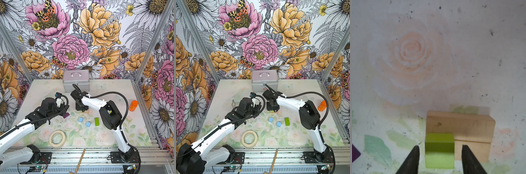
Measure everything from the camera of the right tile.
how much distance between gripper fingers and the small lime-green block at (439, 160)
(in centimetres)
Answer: Around 1.3 centimetres.
